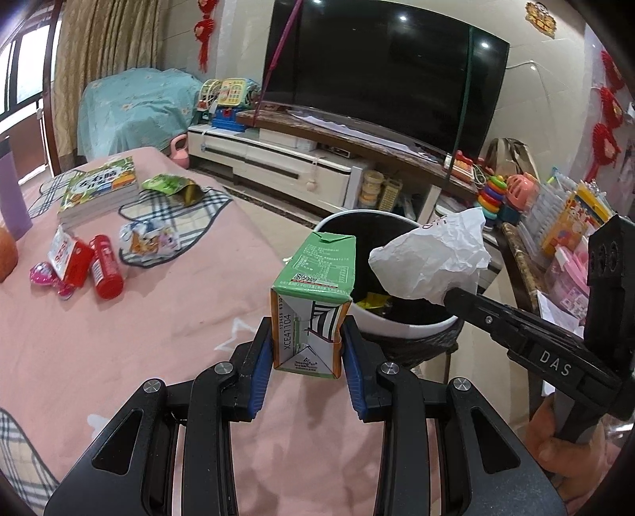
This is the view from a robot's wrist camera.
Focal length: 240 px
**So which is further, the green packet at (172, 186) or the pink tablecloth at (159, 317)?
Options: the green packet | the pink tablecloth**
the green packet

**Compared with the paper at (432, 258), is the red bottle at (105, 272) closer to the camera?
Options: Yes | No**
No

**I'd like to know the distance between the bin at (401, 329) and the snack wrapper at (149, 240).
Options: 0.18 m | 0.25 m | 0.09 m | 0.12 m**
0.25 m

